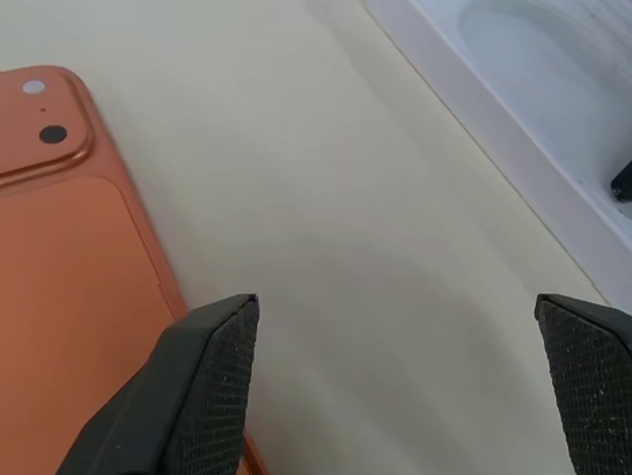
Relative to the camera, point (464, 329) sits at a depth of 6 inches.
Between point (582, 168) and point (307, 27), the one that comes first in depth is point (582, 168).
Of the pair point (443, 66) and point (394, 345), the one farther out is point (443, 66).
From the viewpoint of this photo, point (87, 211) is 6 inches away.
The scene depth at point (355, 43) is 8 inches.
Taking depth into account, point (582, 168) and point (87, 211) are 6 inches apart.
A straight line from point (464, 329) to point (307, 27) would be 5 inches long.
